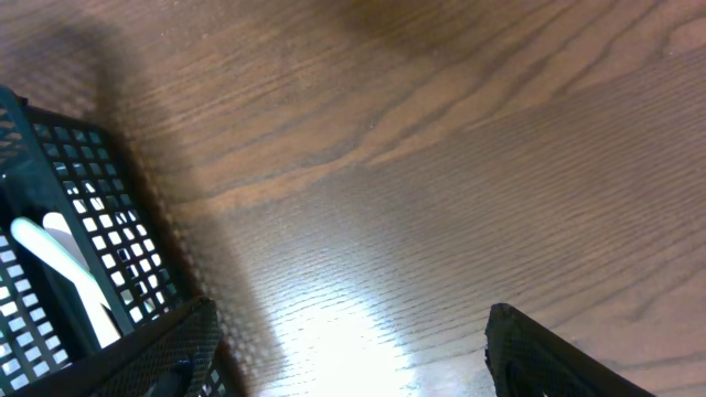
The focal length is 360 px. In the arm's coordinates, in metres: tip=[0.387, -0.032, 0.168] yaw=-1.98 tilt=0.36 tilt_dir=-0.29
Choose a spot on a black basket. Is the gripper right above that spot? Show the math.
Black basket: at (64, 176)
Where the gripper would land: (361, 226)
Error right in the picture ≈ -0.169 m
Error up in the picture ≈ 0.038 m
Picture right, in the arm's axes = (cos(yaw), sin(yaw)) = (cos(-1.98), sin(-1.98)) = (-0.398, -0.917)
Picture up, in the arm's axes = (-sin(yaw), cos(yaw)) = (0.917, -0.398)
Move = error right × picture right + error up × picture up = -0.169 × (-0.398, -0.917) + 0.038 × (0.917, -0.398) = (0.102, 0.140) m
Target = tip + move = (0.387, -0.032) + (0.102, 0.140) = (0.489, 0.108) m
Length of the move = √(0.102² + 0.140²) = 0.173 m
Lined up (within 0.02 m)? 0.173 ≥ 0.02, so no
